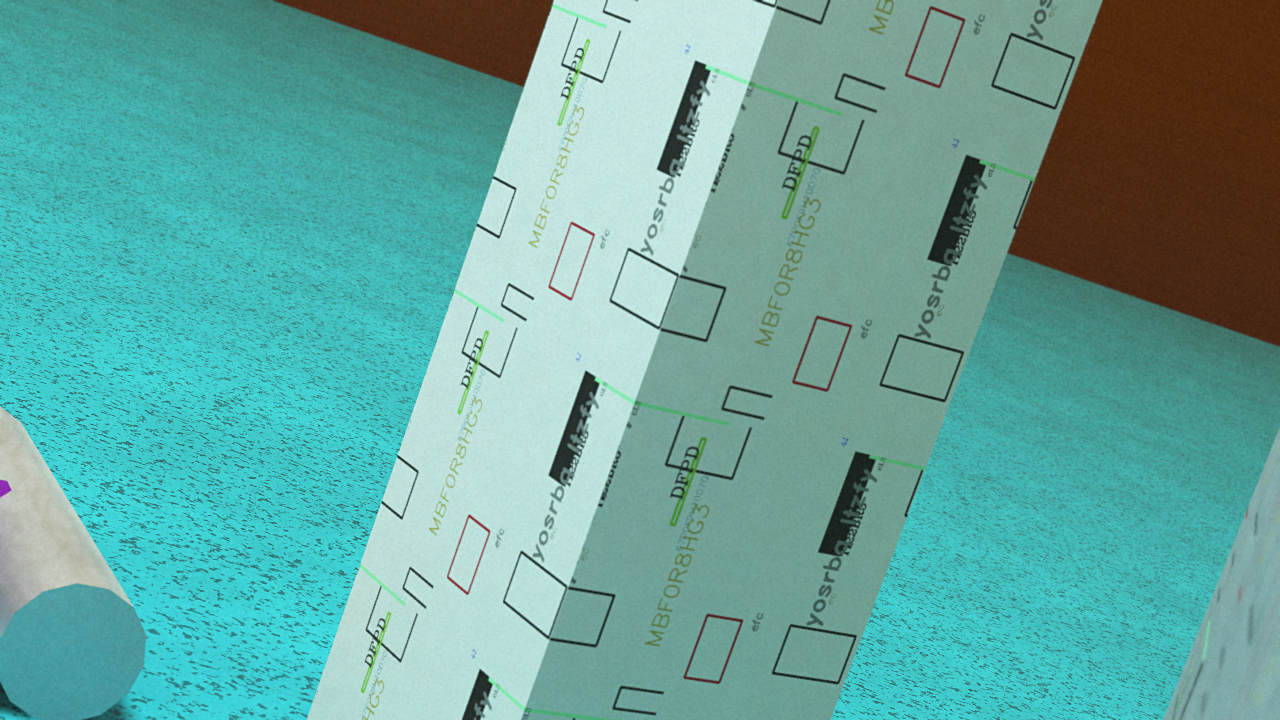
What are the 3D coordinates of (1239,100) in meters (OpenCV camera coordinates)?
(0.714, -0.309, 2.928)

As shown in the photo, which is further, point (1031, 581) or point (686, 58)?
point (1031, 581)

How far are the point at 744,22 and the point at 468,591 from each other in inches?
4.51

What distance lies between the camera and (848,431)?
443 millimetres

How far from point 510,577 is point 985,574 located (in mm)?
481

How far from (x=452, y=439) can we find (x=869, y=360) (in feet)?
0.261

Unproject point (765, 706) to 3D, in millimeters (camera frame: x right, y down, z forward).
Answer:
(23, 64, 453)

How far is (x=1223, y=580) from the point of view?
1.115 ft

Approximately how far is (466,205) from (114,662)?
3.354 feet

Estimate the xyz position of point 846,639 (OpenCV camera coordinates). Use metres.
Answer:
(0.039, 0.052, 0.459)

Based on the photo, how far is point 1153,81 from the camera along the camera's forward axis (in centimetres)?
290.8

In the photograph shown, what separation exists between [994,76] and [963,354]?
52 millimetres

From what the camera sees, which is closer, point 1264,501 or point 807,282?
point 1264,501

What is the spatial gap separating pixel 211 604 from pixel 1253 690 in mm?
375

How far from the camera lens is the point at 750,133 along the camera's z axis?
1.348 ft

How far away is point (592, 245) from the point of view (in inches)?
17.10

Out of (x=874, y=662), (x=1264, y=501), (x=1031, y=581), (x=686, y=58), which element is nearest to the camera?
(x=1264, y=501)

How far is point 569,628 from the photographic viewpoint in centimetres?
42.3

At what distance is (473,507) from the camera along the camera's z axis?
449mm

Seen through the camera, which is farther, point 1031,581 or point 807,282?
point 1031,581

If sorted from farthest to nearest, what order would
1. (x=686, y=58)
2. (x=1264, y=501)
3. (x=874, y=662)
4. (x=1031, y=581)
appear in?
(x=1031, y=581) > (x=874, y=662) > (x=686, y=58) > (x=1264, y=501)

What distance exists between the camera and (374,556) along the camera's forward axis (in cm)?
47.3

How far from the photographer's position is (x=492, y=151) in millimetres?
1862
